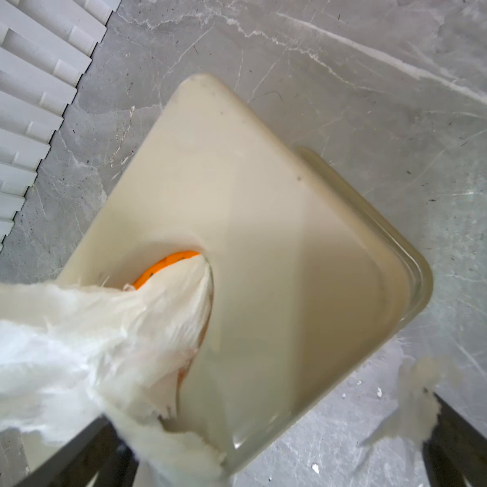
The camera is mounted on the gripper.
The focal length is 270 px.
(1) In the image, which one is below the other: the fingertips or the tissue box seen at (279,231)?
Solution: the fingertips
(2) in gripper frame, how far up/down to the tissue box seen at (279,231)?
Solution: 54 mm up
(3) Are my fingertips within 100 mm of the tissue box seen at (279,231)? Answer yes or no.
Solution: yes
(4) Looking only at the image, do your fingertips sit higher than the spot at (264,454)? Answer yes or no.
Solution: yes
